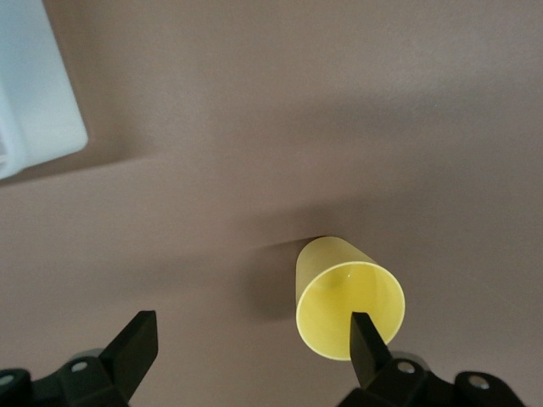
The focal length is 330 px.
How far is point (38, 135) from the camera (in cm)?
20.4
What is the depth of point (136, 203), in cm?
28.3
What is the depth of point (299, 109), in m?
0.271
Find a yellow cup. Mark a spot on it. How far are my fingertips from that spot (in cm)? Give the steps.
Where the fingertips would meet: pixel (253, 331), depth ≈ 16.4 cm
Yellow cup: pixel (340, 281), depth ≈ 30.9 cm
Ahead = object depth − fingertip depth = 30.9 − 16.4 = 14.5 cm
Right of the fingertips ≈ 7.3 cm
Down from the fingertips ≈ 0.8 cm
Distance = √(ahead² + right² + down²) = √(14.5² + 7.3² + 0.8²) = 16.3 cm
